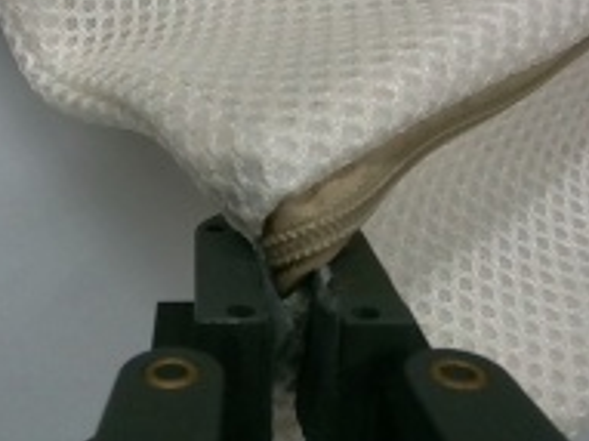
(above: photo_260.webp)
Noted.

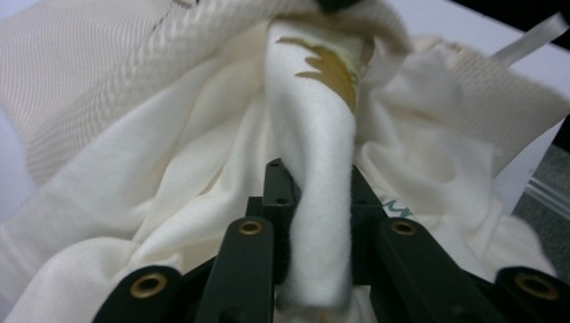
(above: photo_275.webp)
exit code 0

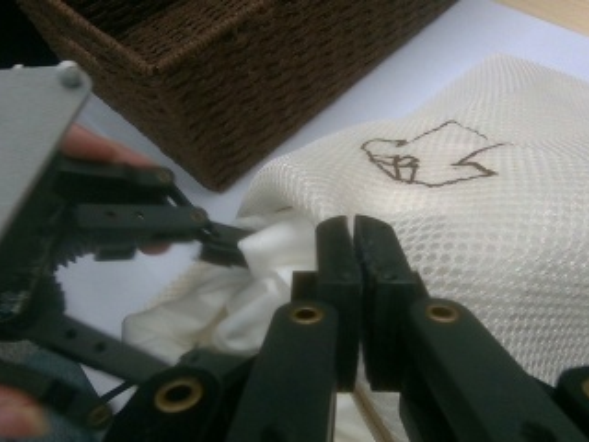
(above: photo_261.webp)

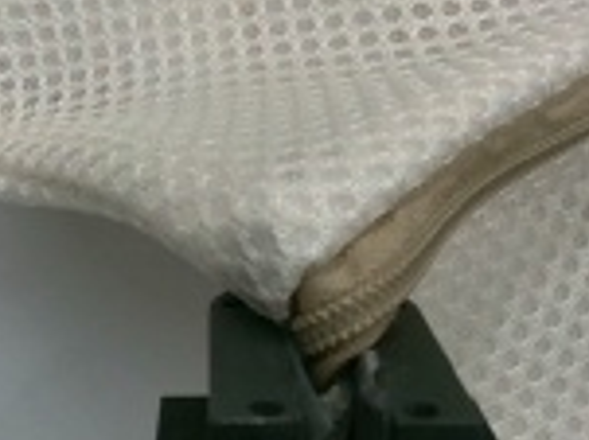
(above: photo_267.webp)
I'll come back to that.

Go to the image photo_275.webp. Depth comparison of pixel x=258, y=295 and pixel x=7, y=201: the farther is pixel x=7, y=201.
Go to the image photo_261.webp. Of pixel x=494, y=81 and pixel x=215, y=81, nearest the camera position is pixel x=215, y=81.
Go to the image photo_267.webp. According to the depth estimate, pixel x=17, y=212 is 0.178 m from the camera.
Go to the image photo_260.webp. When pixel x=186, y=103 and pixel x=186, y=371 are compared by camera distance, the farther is pixel x=186, y=103.
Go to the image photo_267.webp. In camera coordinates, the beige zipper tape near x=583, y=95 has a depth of 0.113 m.
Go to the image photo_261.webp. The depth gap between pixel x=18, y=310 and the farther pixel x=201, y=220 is 0.050 m.
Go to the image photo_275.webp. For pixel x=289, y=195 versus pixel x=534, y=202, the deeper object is pixel x=534, y=202.
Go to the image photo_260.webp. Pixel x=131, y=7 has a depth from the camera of 0.122 m.
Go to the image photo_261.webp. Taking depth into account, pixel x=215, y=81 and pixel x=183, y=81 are 0.023 m apart.
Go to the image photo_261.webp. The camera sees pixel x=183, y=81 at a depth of 0.236 m.
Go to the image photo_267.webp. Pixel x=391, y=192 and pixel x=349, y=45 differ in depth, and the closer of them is pixel x=391, y=192.
